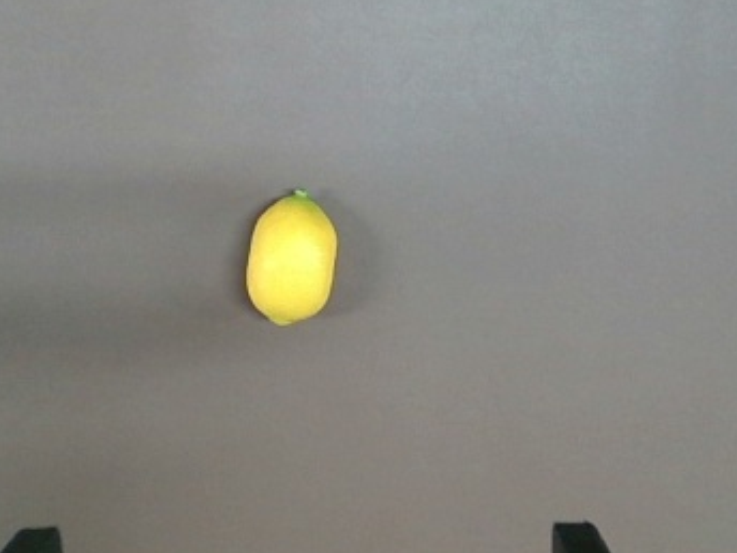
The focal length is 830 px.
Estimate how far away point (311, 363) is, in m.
0.618
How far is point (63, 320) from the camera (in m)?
0.607
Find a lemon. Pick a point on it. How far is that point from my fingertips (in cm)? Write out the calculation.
Where the fingertips would meet: at (310, 536), depth ≈ 16.4 cm
Lemon: at (290, 264), depth ≈ 54.3 cm
Ahead = object depth - fingertip depth = 54.3 - 16.4 = 37.9 cm
Right of the fingertips ≈ -3.8 cm
Down from the fingertips ≈ -4.0 cm
Total distance = √(ahead² + right² + down²) = √(37.9² + (-3.8)² + (-4.0)²) = 38.3 cm
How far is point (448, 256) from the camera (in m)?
0.607
